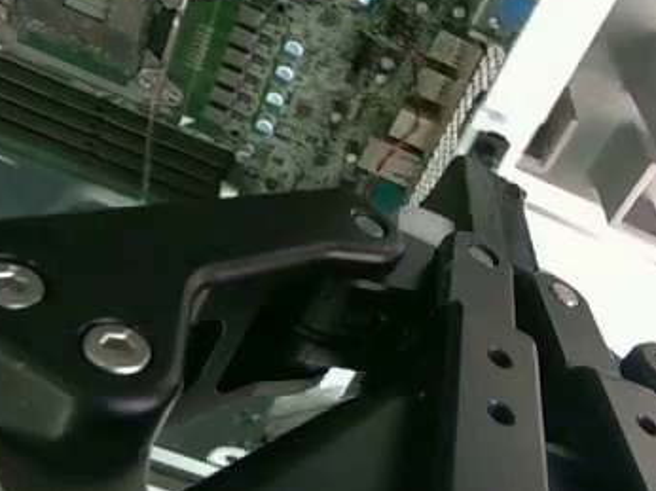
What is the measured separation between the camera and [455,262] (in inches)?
4.36

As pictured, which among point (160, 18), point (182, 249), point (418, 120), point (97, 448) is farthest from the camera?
point (160, 18)

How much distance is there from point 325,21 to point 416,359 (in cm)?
26.3

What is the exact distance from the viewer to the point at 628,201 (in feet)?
1.092

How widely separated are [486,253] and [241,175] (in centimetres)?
26.5

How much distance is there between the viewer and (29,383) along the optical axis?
0.069 metres

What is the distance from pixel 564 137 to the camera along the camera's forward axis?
12.62 inches

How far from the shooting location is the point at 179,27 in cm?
34.7

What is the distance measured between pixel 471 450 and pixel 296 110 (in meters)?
0.301

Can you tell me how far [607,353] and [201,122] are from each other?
29.3cm

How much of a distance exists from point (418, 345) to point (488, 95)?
0.339 ft

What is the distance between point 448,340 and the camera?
0.092 metres

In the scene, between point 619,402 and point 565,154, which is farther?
point 565,154

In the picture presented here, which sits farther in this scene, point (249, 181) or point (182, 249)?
point (249, 181)

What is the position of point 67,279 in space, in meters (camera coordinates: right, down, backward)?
(-0.026, 0.003, -0.080)

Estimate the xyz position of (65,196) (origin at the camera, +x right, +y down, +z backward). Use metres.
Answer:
(-0.130, -0.025, -0.393)

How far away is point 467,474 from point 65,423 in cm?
3.7

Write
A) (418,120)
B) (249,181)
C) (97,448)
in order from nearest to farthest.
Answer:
(97,448) → (418,120) → (249,181)

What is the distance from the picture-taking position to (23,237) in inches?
3.28

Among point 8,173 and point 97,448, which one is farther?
point 8,173

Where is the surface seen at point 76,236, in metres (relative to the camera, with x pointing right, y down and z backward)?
(-0.027, -0.001, -0.087)

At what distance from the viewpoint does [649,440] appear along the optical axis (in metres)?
0.085

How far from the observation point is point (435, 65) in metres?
0.325
